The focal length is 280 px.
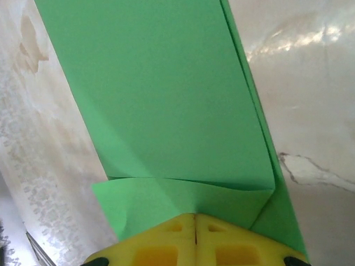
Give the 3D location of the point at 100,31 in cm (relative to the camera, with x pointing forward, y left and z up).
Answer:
(9.5, 2.6, 3.5)

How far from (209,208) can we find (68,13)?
9.1 cm

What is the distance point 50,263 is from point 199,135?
572 millimetres

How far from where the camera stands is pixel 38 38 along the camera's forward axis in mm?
144

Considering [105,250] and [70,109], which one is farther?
[70,109]

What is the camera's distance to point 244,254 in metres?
0.072

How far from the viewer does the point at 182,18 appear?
0.215 ft

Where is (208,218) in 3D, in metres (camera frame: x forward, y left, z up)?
(0.085, -0.010, -0.026)

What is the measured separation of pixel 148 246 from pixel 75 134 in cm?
10.2

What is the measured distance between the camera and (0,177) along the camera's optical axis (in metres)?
0.637

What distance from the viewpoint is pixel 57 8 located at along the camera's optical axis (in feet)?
0.374

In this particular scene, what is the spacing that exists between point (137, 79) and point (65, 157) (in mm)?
121

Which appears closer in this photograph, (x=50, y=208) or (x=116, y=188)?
(x=116, y=188)

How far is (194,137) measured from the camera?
0.079m

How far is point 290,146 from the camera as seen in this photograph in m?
0.057

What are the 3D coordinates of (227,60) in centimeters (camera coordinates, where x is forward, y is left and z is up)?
(6.0, -1.1, 1.6)

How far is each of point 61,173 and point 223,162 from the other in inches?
6.89

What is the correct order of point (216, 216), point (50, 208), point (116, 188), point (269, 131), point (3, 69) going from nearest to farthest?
point (269, 131)
point (216, 216)
point (116, 188)
point (3, 69)
point (50, 208)

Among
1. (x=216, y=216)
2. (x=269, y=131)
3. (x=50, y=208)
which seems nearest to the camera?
(x=269, y=131)

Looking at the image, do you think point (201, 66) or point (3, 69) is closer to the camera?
point (201, 66)

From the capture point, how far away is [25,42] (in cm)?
16.3

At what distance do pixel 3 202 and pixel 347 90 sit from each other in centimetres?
74.8

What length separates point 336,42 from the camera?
43mm
